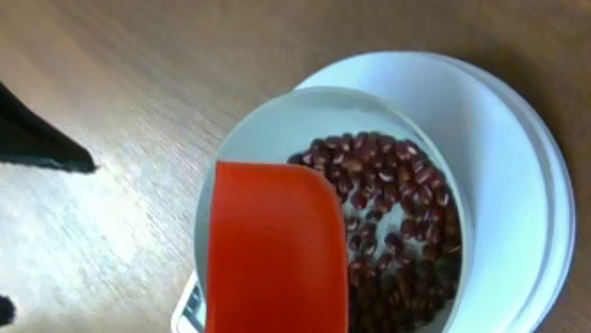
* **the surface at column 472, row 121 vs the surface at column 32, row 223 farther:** The surface at column 32, row 223.
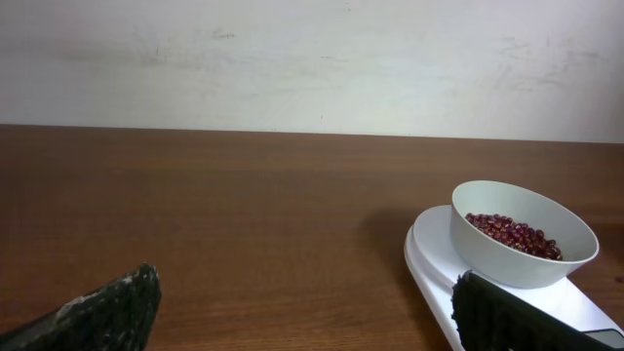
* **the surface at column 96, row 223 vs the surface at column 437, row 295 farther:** The surface at column 96, row 223.
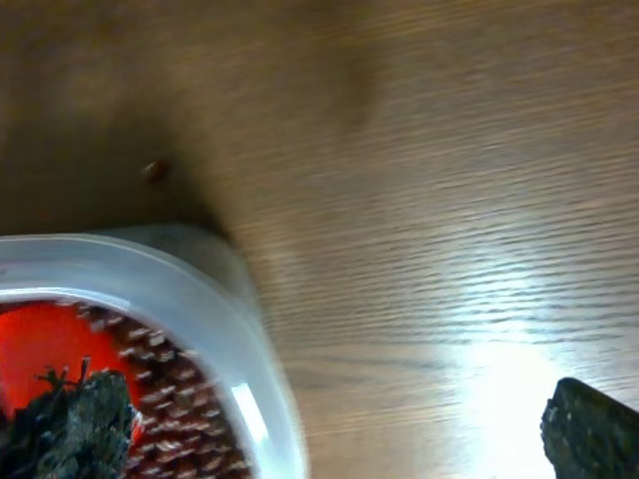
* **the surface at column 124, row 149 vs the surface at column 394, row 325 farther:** The surface at column 394, row 325.
